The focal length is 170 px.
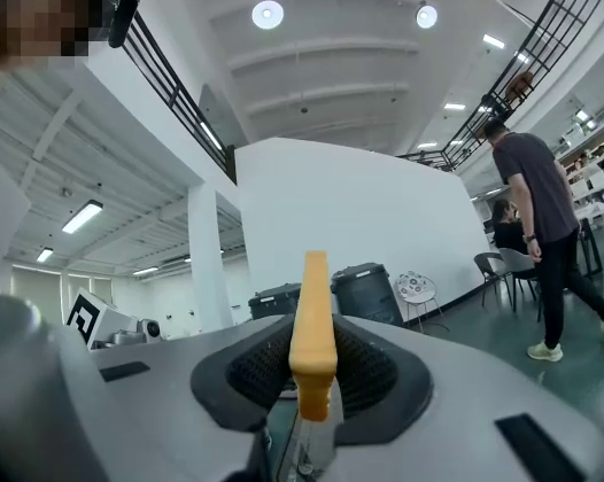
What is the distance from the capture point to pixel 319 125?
5448 millimetres

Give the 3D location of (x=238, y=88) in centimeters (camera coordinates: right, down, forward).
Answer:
(-180.5, -410.0, 361.7)

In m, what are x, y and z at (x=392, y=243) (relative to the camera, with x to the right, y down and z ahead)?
(1.289, 0.052, 2.298)

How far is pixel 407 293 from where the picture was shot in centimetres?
199.5

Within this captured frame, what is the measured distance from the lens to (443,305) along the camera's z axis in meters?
2.031

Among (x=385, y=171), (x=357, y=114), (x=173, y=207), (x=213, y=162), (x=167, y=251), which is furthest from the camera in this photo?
(x=357, y=114)

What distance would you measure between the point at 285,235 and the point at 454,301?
275.9 cm

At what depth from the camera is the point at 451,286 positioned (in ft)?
6.764

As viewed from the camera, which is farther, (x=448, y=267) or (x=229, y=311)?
(x=448, y=267)

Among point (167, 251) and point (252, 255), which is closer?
point (252, 255)

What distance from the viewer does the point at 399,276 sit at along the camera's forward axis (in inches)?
86.49

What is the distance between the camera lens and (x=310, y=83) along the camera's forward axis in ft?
12.662

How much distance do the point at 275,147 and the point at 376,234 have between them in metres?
2.259

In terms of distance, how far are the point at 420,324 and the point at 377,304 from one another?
3.800ft

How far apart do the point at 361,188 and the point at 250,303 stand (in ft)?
7.165

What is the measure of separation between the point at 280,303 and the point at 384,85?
677.3 centimetres

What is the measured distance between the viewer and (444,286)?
2078mm

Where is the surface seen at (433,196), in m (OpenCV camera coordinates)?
(2.174, -0.715, 2.367)

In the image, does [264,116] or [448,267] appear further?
[264,116]

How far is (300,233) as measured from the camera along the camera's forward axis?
2.467 m

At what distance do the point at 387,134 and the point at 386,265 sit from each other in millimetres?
6937

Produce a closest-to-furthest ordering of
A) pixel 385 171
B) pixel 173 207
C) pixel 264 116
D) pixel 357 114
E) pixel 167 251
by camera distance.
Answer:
pixel 173 207 → pixel 385 171 → pixel 167 251 → pixel 264 116 → pixel 357 114

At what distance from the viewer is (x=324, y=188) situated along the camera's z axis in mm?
2561
